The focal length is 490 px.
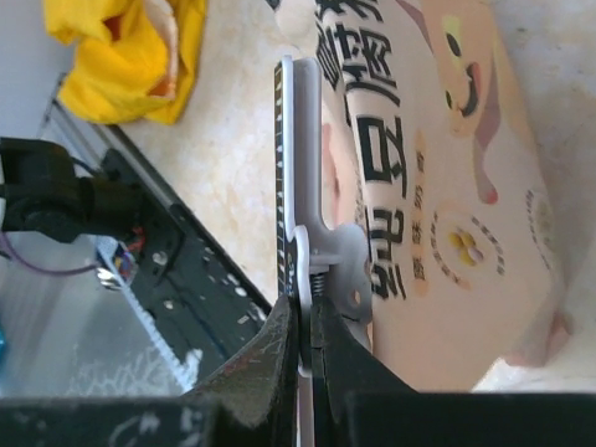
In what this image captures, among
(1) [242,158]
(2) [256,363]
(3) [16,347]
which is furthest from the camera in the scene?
(3) [16,347]

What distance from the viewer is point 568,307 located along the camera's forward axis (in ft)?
0.890

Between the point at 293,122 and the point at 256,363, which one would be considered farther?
the point at 293,122

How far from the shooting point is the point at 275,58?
45.4 cm

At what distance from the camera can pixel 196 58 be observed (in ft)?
1.739

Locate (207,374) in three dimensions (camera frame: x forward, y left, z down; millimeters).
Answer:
(459, 85, 142)

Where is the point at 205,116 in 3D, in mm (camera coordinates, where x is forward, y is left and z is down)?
(513, 95, -111)

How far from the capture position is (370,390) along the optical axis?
0.254ft

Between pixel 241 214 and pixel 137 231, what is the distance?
0.514 feet

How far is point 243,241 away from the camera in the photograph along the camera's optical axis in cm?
45.6

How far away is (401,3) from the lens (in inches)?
7.28

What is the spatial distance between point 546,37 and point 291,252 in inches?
9.88

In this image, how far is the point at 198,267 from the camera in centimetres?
49.2

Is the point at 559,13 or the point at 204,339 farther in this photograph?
the point at 204,339

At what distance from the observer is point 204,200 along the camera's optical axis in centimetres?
50.1

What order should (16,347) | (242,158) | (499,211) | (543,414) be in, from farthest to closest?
(16,347), (242,158), (499,211), (543,414)

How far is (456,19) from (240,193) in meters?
0.282

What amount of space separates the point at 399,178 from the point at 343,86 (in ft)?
0.106

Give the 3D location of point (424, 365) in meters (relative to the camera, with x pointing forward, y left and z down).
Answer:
(0.150, -0.040, 0.045)

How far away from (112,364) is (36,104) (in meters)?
0.425

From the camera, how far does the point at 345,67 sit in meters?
0.147

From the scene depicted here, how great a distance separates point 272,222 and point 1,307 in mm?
597

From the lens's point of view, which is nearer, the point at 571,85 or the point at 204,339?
the point at 571,85
